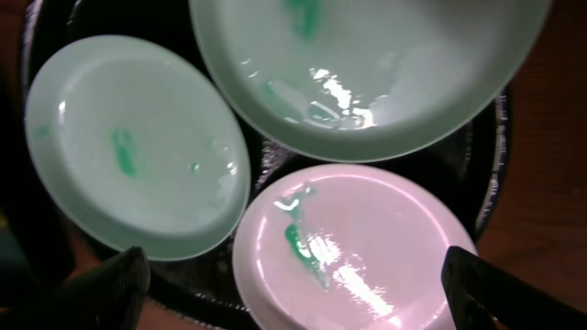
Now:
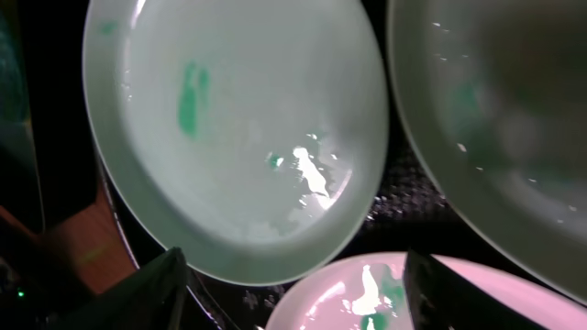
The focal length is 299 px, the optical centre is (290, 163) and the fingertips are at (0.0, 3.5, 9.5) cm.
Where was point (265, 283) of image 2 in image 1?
[218, 242]
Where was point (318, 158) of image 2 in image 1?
[216, 154]
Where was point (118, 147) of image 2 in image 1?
[83, 208]
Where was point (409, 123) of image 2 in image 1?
[248, 116]
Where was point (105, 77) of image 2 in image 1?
[55, 165]
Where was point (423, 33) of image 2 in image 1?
[234, 70]
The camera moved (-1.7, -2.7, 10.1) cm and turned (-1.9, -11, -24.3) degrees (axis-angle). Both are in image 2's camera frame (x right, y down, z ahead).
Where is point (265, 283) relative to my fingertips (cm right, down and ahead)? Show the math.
Same point in image 1: (218, 242)
Lens distortion: small
Without the rotation = (218, 242) rotated by (1.9, 11, 24.3) degrees = (253, 206)
Shift in y = 206 - 283 = -77 px
Pixels from centre = 206 - 163 = 43 px
Depth = (focal length * move down - pixels from centre * move ahead) / shift = (299 * (-2.7) - 43 * 10.1) / (-77) = (-807.3 - 434.3) / (-77) = -1241.6 / (-77) = 16.1 cm
Right of the camera = (x - centre x) * depth / focal length = (265 - 290) * 16.1 / 299 = -1.3 cm
Down from the camera = (y - centre y) * depth / focal length = (283 - 163) * 16.1 / 299 = 6.5 cm
Offset = (right, down, depth) - fingertips = (-1.3, 6.5, 16.1) - (0.0, 3.5, 9.5) = (-1.3, 3.0, 6.6) cm
Between the fingers? no
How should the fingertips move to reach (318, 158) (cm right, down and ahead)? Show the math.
Same point in image 1: (216, 154)
Lens distortion: small
Without the rotation = (216, 154) rotated by (1.9, 11, 24.3) degrees = (285, 128)
Shift in x = 285 - 318 = -33 px
Pixels from centre = 285 - 290 = -5 px
Depth = (focal length * move right - pixels from centre * move ahead) / shift = (299 * (-1.7) - (-5) * 10.1) / (-33) = (-508.3 - (-50.5)) / (-33) = -457.8 / (-33) = 13.9 cm
Right of the camera = (x - centre x) * depth / focal length = (318 - 290) * 13.9 / 299 = 1.3 cm
Down from the camera = (y - centre y) * depth / focal length = (158 - 163) * 13.9 / 299 = -0.2 cm
Offset = (right, down, depth) - fingertips = (1.3, -0.2, 13.9) - (0.0, 3.5, 9.5) = (1.3, -3.7, 4.4) cm
Between the fingers? no
